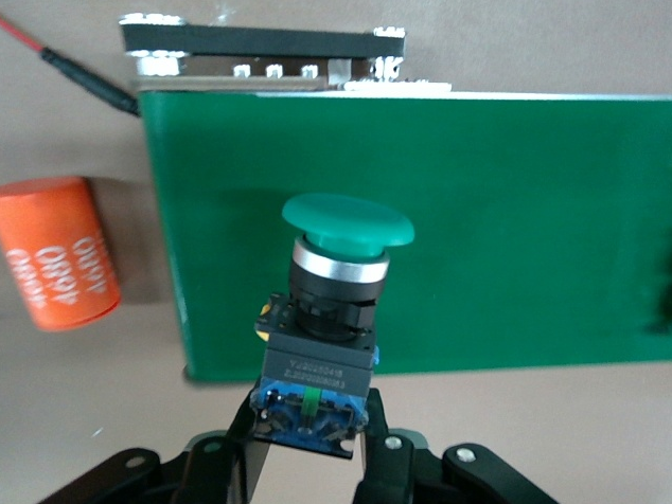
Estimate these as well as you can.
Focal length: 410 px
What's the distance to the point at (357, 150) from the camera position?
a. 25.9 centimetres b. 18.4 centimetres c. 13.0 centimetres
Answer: b. 18.4 centimetres
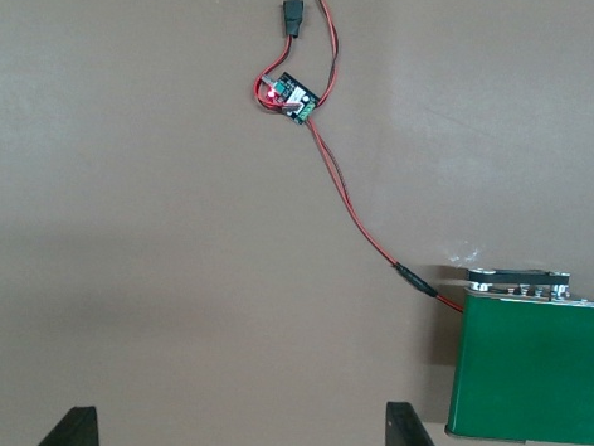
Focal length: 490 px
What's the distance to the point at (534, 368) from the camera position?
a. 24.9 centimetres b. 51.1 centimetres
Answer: b. 51.1 centimetres
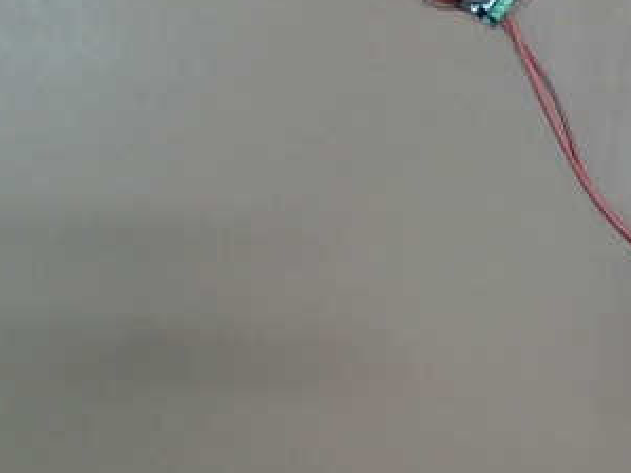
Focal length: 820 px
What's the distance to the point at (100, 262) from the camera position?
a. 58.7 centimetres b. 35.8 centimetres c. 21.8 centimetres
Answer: a. 58.7 centimetres
